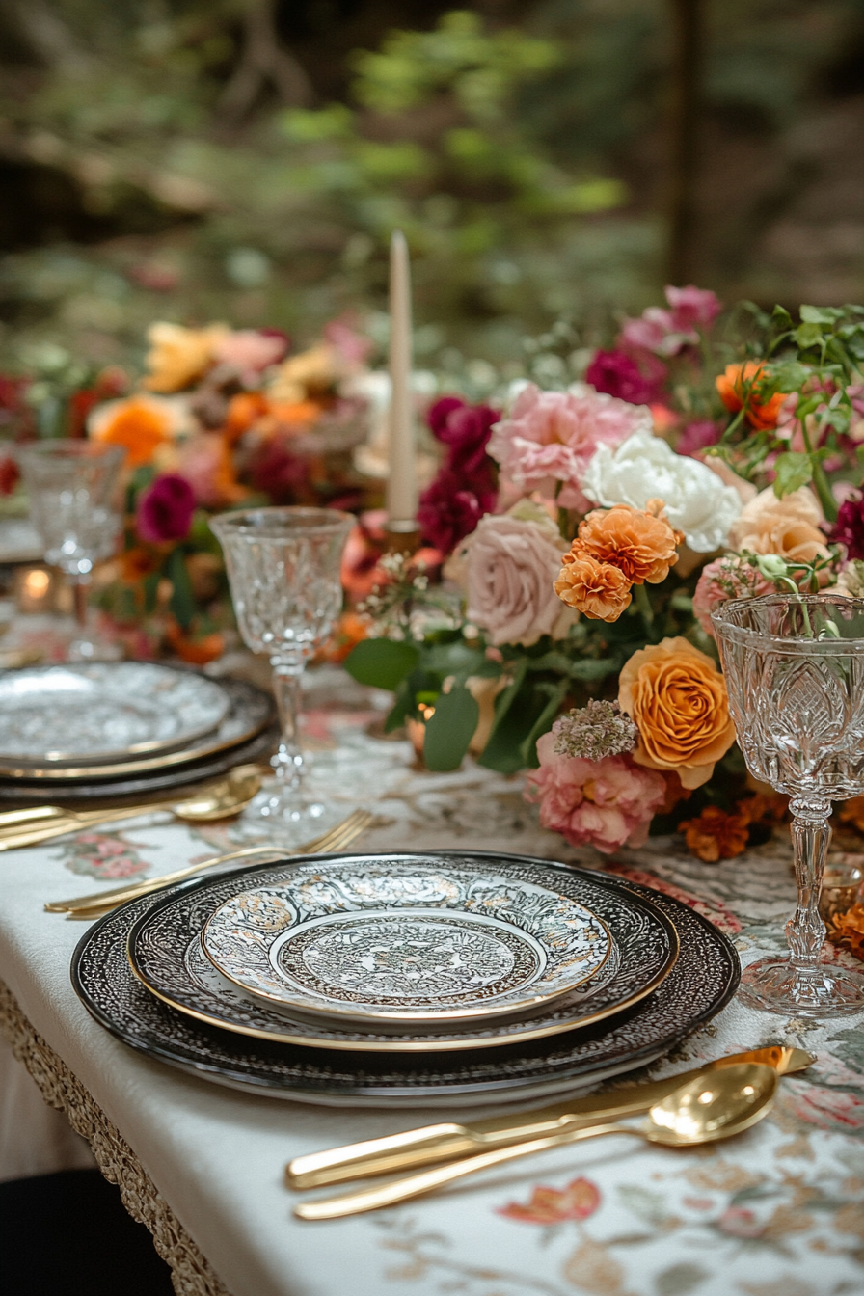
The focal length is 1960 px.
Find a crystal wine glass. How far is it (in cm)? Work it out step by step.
Position in the image: (287, 633)
Endpoints: (283, 508), (287, 843)
Size in pixels = sqrt((287 - 283)**2 + (843 - 508)**2) = 335 px
Real size ~ 21.3 cm
Depth = focal length * real size / size in pixels = 1960 * 21.3 / 335 = 124.6 cm
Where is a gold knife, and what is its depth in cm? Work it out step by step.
Position in the image: (506, 1126)
Endpoints: (285, 1181), (810, 1057)
Size in pixels = sqrt((810 - 285)**2 + (1181 - 1057)**2) = 539 px
Real size ~ 22.1 cm
Depth = focal length * real size / size in pixels = 1960 * 22.1 / 539 = 80.4 cm
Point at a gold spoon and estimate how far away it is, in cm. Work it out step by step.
Position in the image: (663, 1125)
Endpoints: (298, 1215), (776, 1086)
Size in pixels = sqrt((776 - 298)**2 + (1215 - 1086)**2) = 495 px
Real size ~ 20.9 cm
Depth = focal length * real size / size in pixels = 1960 * 20.9 / 495 = 82.8 cm
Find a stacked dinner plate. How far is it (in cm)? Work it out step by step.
Position in the image: (404, 976)
Endpoints: (72, 976), (736, 976)
Size in pixels = 736 - 72 = 664 px
Real size ~ 30.8 cm
Depth = focal length * real size / size in pixels = 1960 * 30.8 / 664 = 90.9 cm
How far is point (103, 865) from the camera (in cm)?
112.7
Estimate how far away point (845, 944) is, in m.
1.01
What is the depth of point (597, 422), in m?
1.18
